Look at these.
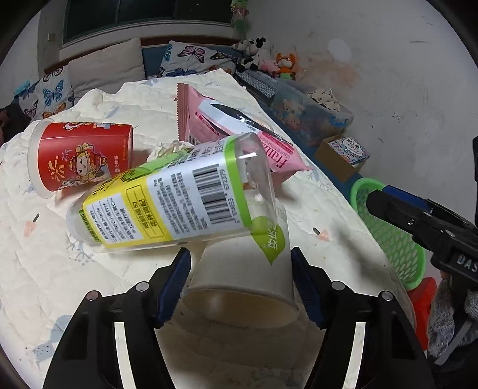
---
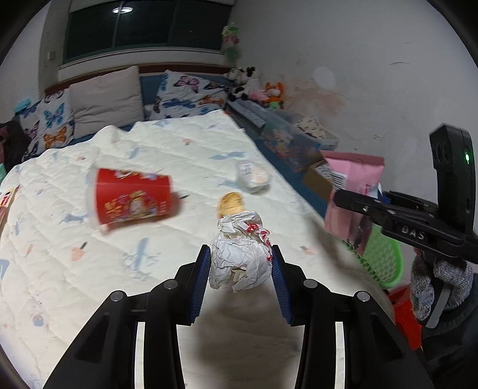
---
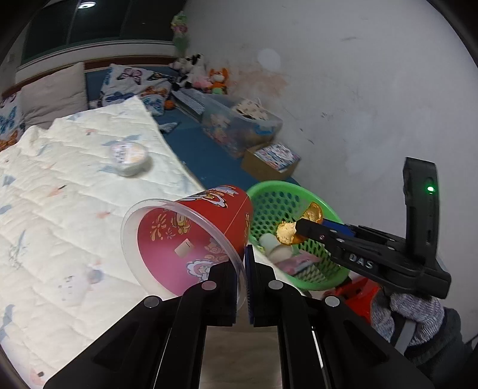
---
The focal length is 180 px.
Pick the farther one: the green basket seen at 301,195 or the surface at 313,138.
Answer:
The surface at 313,138
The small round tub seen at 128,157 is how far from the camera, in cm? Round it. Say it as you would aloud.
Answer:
Twenty-five centimetres
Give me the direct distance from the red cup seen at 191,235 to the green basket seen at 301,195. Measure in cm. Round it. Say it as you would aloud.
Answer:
Thirty-seven centimetres
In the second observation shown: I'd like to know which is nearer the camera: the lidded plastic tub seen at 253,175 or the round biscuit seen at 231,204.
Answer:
The round biscuit
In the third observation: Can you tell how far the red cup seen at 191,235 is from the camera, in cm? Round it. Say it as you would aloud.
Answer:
Fourteen centimetres
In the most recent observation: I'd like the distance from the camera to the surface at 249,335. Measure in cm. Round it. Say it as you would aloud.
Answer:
Sixteen centimetres
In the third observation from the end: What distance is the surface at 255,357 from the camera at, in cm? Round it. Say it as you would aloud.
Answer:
Ten centimetres
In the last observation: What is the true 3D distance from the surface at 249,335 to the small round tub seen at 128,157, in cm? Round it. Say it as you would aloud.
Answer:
Twenty-nine centimetres
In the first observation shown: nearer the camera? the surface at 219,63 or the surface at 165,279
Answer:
The surface at 165,279
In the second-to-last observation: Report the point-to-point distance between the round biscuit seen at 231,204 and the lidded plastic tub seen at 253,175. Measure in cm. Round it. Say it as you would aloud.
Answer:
Eight centimetres
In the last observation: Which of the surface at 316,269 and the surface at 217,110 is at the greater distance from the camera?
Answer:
The surface at 217,110
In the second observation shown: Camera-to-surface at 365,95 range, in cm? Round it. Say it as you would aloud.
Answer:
Seventy-three centimetres
